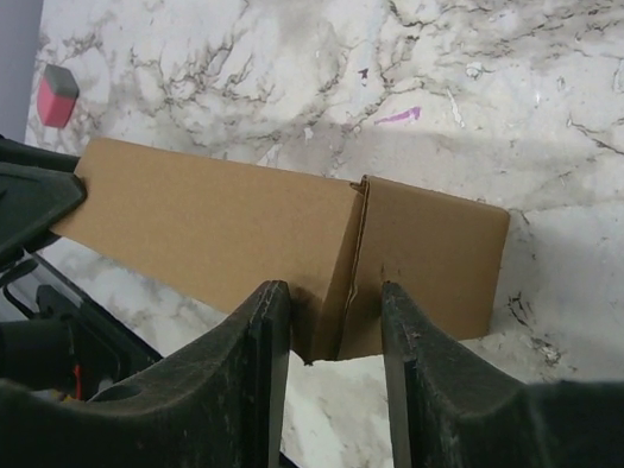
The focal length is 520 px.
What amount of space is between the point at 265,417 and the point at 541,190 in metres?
0.141

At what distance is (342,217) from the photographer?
144 millimetres

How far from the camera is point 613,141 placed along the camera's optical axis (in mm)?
173

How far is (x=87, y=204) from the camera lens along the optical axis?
0.808 feet

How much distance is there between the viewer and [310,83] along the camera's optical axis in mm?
285

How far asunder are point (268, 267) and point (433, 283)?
0.056 m

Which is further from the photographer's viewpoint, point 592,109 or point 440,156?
point 440,156

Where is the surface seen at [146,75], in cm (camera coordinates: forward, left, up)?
(42.1, 13.1, 12.7)

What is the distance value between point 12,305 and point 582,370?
1.909ft

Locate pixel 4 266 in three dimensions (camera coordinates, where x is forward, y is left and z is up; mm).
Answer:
(276, 157, -17)

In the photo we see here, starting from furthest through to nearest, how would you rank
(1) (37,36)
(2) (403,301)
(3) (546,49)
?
1. (1) (37,36)
2. (3) (546,49)
3. (2) (403,301)

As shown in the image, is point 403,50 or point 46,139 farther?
point 46,139

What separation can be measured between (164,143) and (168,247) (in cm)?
21.6

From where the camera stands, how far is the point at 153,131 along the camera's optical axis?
1.341 feet

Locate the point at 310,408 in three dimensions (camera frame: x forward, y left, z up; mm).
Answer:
(275, 0, -92)

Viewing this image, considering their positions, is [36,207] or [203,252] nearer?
[203,252]

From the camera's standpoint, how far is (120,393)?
0.248 feet

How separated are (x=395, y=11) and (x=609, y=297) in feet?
0.531

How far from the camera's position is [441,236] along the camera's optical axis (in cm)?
17.0

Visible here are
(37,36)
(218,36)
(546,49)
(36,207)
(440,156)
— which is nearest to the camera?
(546,49)

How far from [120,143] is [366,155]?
0.114 m

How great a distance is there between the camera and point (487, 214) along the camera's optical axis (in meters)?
0.188

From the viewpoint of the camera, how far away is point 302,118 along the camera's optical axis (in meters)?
0.288
